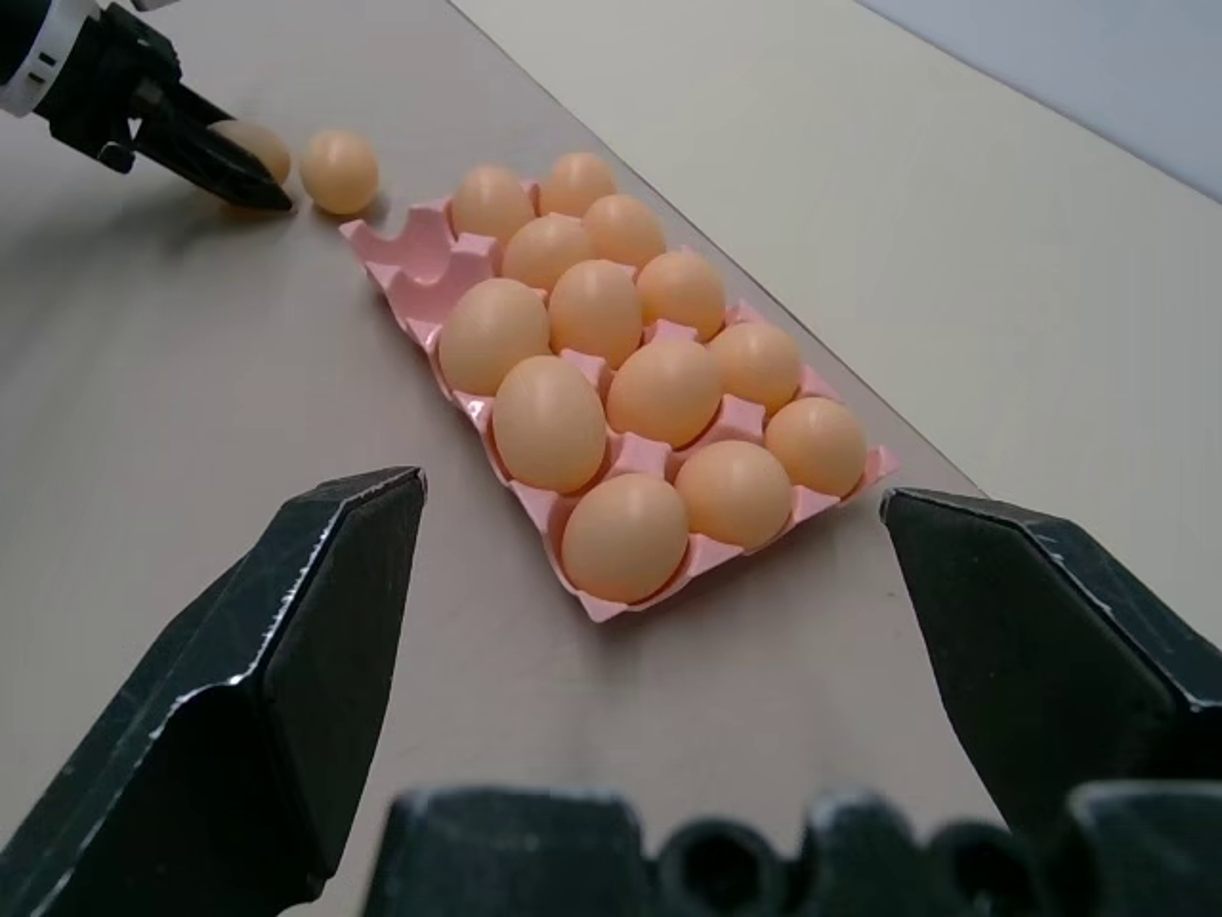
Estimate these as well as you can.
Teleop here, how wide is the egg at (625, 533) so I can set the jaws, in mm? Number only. 41
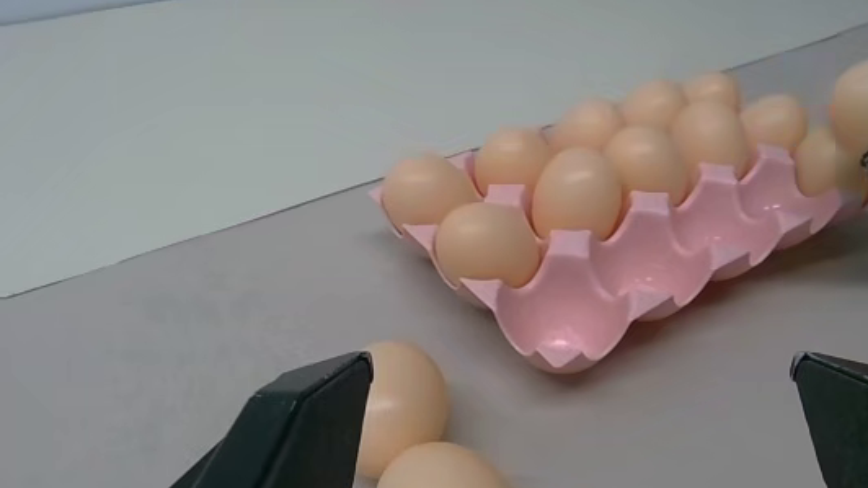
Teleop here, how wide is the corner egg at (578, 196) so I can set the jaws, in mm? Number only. 38
